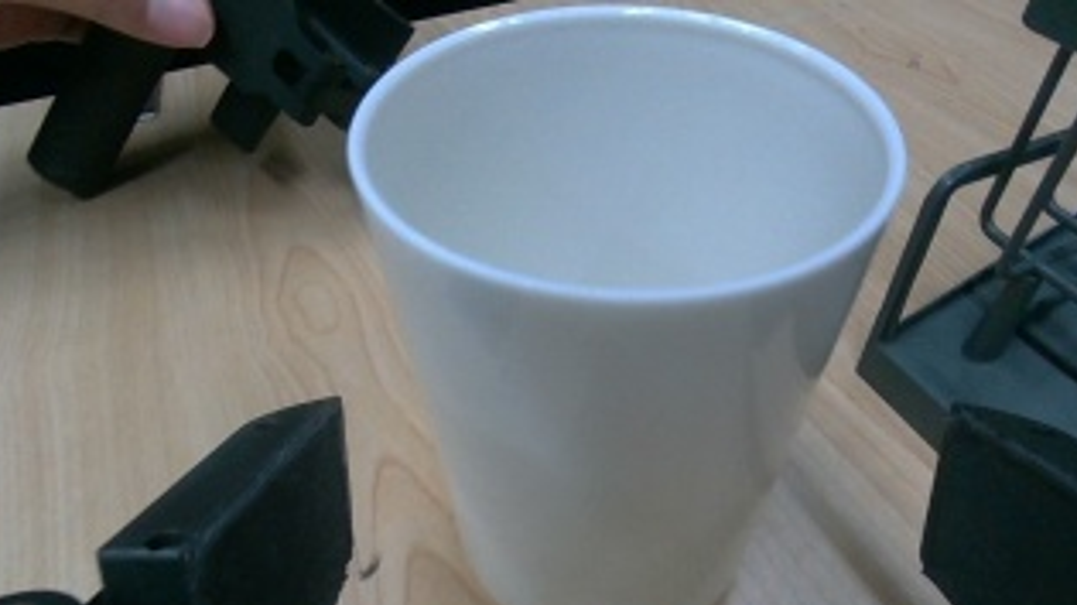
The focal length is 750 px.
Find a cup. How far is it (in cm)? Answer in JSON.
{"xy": [627, 162], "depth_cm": 13.8}
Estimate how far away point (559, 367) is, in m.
0.088
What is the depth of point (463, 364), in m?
0.096
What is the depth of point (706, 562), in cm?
13.3
